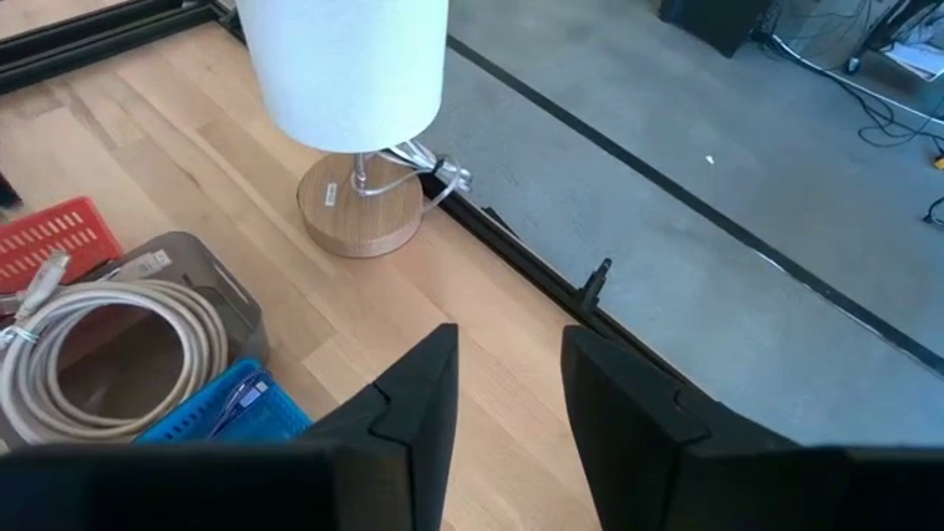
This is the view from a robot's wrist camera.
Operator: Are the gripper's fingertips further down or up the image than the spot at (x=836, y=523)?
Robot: up
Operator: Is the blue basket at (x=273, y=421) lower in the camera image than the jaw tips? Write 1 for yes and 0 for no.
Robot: 1
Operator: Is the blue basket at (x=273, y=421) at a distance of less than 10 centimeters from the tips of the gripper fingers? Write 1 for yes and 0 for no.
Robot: 0
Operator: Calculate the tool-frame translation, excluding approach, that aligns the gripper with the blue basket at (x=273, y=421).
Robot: 17.3 centimeters to the left / 20.5 centimeters down
